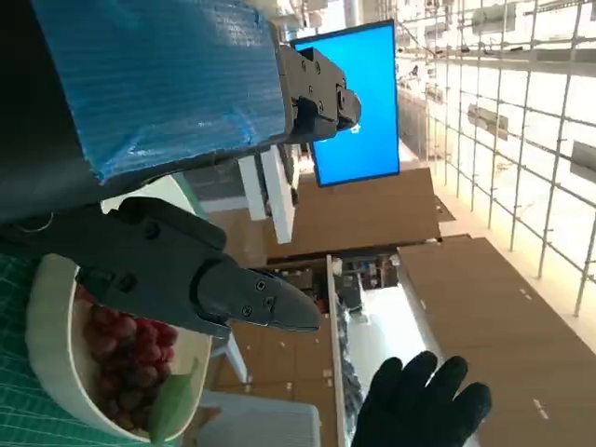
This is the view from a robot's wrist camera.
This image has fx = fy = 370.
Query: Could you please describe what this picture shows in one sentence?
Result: A wrist or gripper camera looks past dark gripper fingers, one with a blue covering, at a pale container of red grapes, with a black-gloved hand, brown panels, a bright blue screen and a white wire grid also in view.
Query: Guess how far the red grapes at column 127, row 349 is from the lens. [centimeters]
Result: ~31.7 cm
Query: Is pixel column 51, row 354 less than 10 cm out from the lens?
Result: No
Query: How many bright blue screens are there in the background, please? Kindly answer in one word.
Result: One
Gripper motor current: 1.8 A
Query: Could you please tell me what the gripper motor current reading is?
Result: The gripper motor current is 1.8 A.
